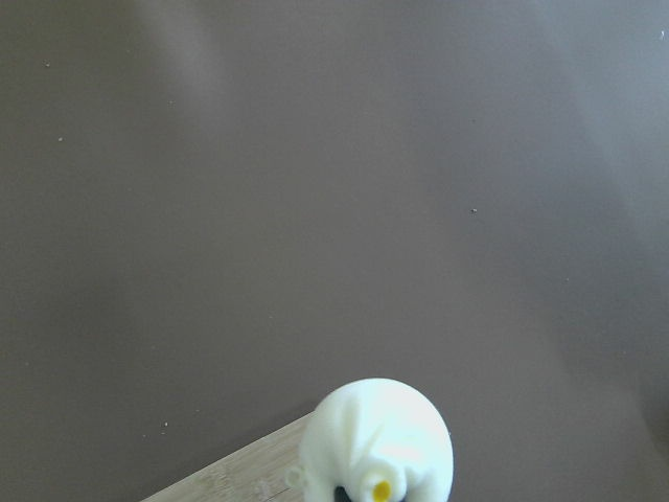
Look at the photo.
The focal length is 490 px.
**How far from the camera would you say point [233, 378] is in centimeters? No need to be exact. Write numbers in words.**
thirty-four centimetres

**In this picture, how far from the camera is point [405, 280] in centimeters? No need to be exact. Write numbers in words.**
thirty-eight centimetres

**So how far is point [318, 448] from point [233, 378] in centimeters? No need to be exact. Write numbers in words.**
eighteen centimetres

**Please identify which of point [318, 448] and point [92, 431] is nearest the camera.**
point [318, 448]

**What depth would a depth sensor at the camera report for point [624, 332] in centimeters? No need to be exact. Write numbers in words.**
forty centimetres

**How far is point [624, 332] located from point [92, 431] in centimeters? No need to be exact. Write numbers in words.**
forty-one centimetres

**Please tell me the depth of point [376, 347] as seen from the camera. [centimeters] No need to be exact. Write numbers in words.**
thirty-six centimetres

